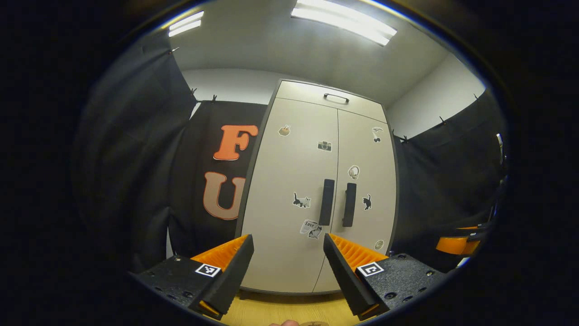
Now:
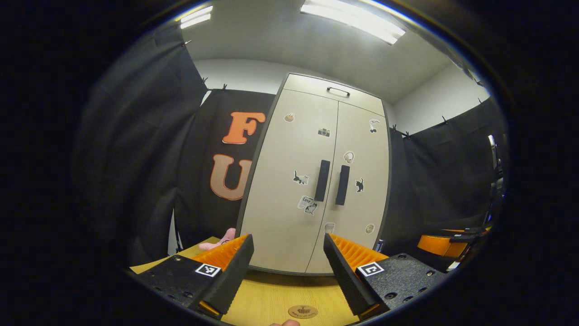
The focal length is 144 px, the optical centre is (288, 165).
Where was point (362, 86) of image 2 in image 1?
[358, 91]
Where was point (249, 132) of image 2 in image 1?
[242, 147]
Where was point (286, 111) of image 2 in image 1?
[281, 123]
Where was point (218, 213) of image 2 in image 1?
[214, 234]
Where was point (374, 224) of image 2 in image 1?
[383, 240]
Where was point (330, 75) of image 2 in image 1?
[325, 81]
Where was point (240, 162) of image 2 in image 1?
[234, 180]
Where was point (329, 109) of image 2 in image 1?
[327, 119]
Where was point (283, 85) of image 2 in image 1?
[275, 94]
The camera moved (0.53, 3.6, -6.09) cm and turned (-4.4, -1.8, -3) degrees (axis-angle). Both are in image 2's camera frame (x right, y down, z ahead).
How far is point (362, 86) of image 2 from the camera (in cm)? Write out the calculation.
Match in image 1: (358, 91)
Lens distortion: too large to triangulate
Depth ≈ 168.9 cm
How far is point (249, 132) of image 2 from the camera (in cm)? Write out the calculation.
Match in image 1: (242, 147)
Lens distortion: too large to triangulate
Depth ≈ 96.4 cm
